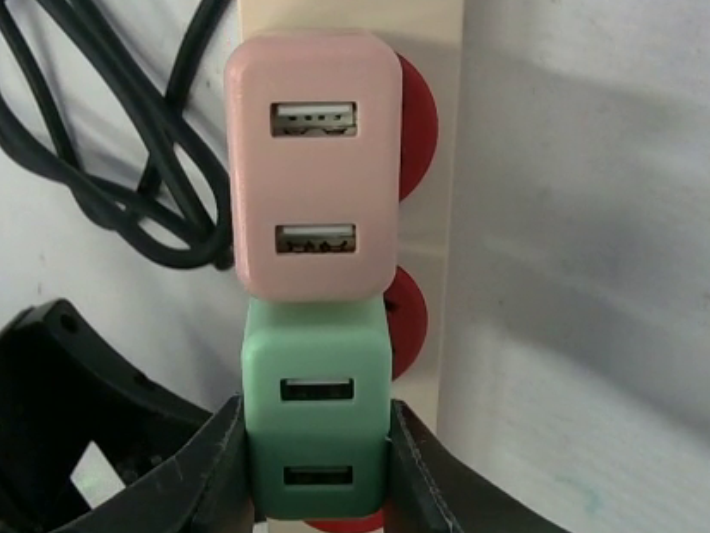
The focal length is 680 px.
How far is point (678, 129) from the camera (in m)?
0.135
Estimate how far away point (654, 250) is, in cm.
14.6
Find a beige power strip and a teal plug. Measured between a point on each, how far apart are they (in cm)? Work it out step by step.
Beige power strip: pixel (413, 4), depth ≈ 12.7 cm
Teal plug: pixel (315, 360), depth ≈ 11.8 cm
Gap in the image plane ≈ 6.9 cm
Depth gap = 12.7 − 11.8 = 0.9 cm
Straight-line distance = √(gap in the image plane² + depth gap²) = √(6.9² + 0.9²) = 7.0 cm
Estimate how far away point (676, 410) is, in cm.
15.5
